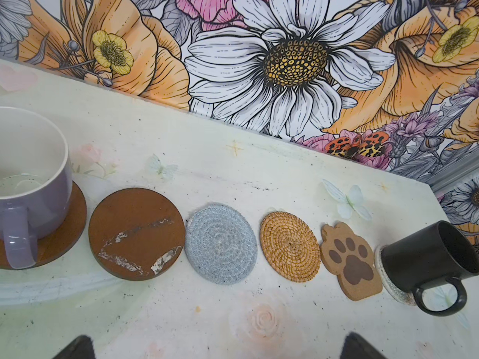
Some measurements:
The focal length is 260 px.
Locate the paw with one point.
<352, 262>
How far do I need to slide sideways to line up with the lavender cup at <2, 175>?
left by 216 millimetres
